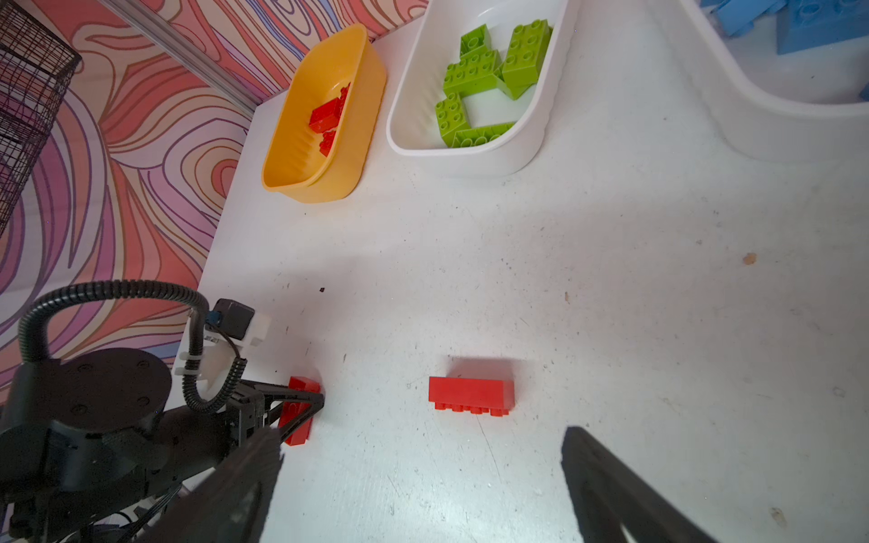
<question>Let me know the depth of the yellow tub. I need it in metres.</question>
<answer>0.380 meters.</answer>
<question>Pick the nearer of the lime green lego located at 529,40 and the red lego located at 481,397.</question>
<answer>The red lego.</answer>
<question>How long is it, the yellow tub (metres)?</question>
<answer>0.250 meters.</answer>
